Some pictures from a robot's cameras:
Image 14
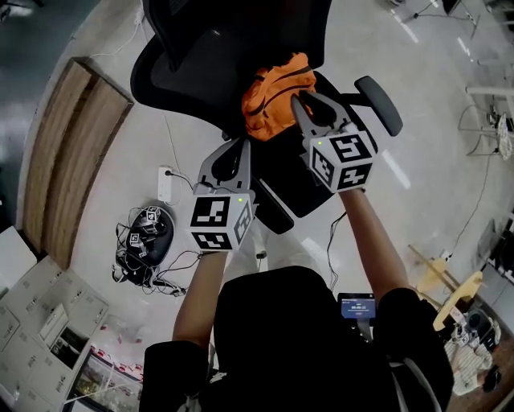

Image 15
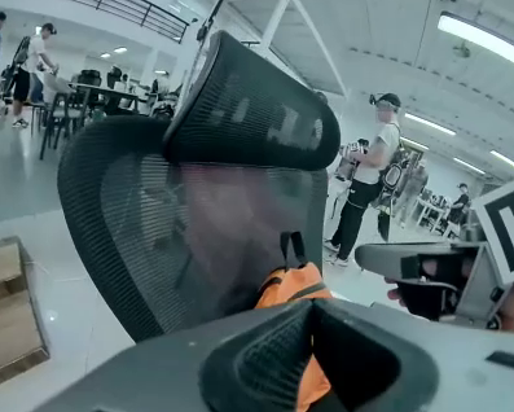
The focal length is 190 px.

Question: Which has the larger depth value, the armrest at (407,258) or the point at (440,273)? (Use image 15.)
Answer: armrest at (407,258)

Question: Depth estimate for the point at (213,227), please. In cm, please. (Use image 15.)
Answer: 30.0

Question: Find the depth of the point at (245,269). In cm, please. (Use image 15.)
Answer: 35.2

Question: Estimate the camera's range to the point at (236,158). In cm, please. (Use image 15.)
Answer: 29.0

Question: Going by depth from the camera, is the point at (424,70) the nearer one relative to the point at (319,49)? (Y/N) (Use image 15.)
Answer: N

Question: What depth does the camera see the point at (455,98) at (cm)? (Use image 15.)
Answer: 193.4

